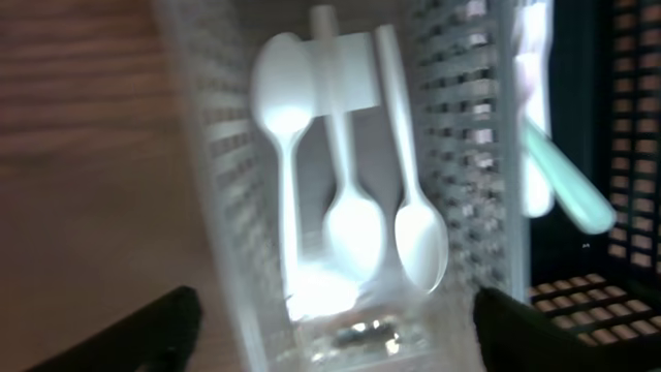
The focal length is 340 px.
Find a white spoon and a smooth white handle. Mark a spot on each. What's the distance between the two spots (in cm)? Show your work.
White spoon: pixel (420, 231), depth ≈ 22.6 cm
Smooth white handle: pixel (386, 37), depth ≈ 20.5 cm
Offset in the image plane ≈ 12.5 cm
Depth offset = 22.6 - 20.5 = 2.1 cm
Straight-line distance = sqrt(offset in the image plane^2 + depth offset^2) = sqrt(12.5^2 + 2.1^2) = 12.7 cm
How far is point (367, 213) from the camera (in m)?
0.226
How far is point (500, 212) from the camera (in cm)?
14.9
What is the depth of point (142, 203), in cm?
21.1
